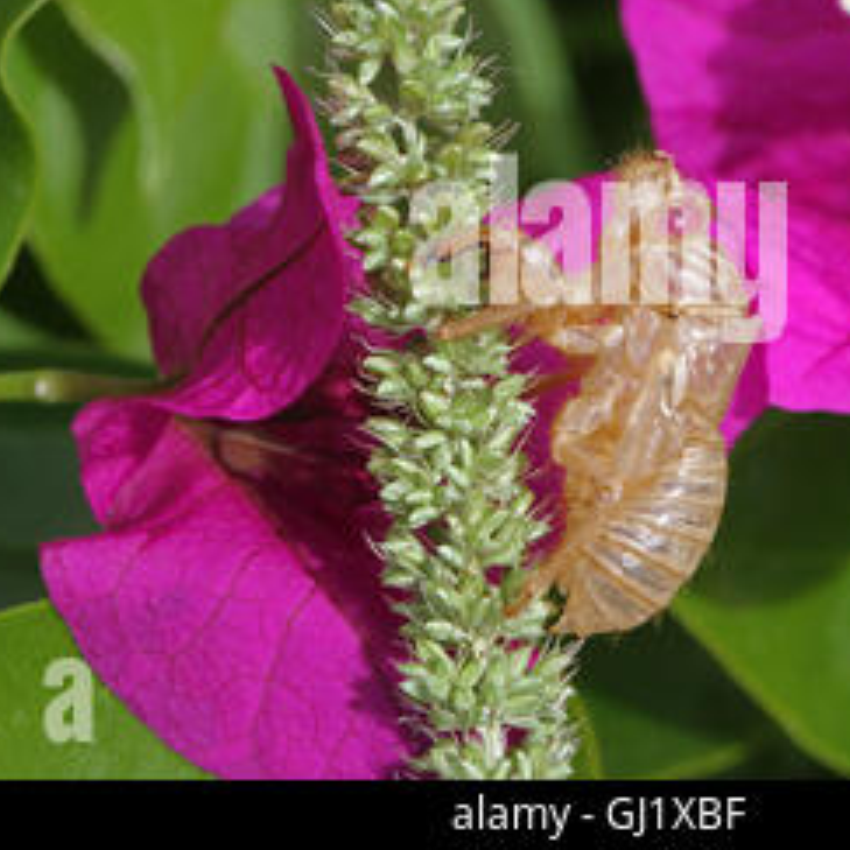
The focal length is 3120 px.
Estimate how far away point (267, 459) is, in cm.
14.7
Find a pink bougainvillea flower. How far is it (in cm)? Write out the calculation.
Location: (246, 501)
Edge pixels: (239, 774), (281, 75)
Size in the image = sqrt((281 - 239)^2 + (774 - 75)^2) = 700 px
Physical size ≈ 3.2 cm
Depth = focal length * physical size / size in the image = 3120 * 3.2 / 700 = 14.3 cm
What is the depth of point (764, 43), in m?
0.163
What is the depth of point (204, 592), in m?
0.142
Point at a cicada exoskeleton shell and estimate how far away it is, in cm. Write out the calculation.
Location: (641, 407)
Edge pixels: (613, 631), (669, 162)
Size in the image = sqrt((669 - 613)^2 + (631 - 162)^2) = 472 px
Physical size ≈ 2.1 cm
Depth = focal length * physical size / size in the image = 3120 * 2.1 / 472 = 13.9 cm
